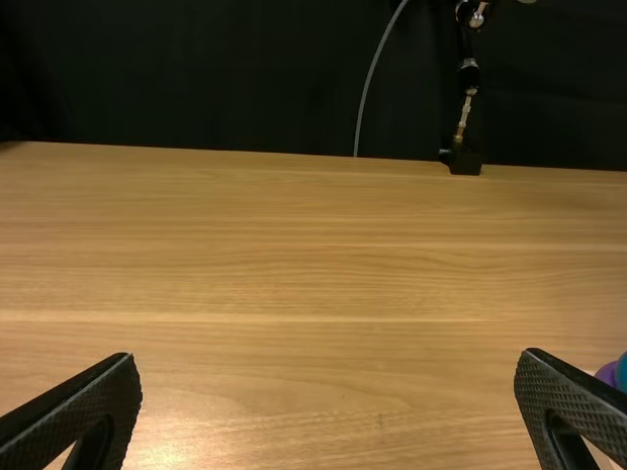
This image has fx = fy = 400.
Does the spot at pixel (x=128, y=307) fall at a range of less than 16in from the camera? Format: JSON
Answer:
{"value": true}
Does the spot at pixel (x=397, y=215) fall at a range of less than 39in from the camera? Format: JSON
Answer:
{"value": true}
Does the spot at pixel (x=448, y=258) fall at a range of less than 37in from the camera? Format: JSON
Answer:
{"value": true}
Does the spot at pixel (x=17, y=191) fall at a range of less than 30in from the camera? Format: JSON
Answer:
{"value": true}
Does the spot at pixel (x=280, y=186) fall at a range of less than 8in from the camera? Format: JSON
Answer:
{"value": false}
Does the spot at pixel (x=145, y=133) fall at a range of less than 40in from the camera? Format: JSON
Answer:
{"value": true}
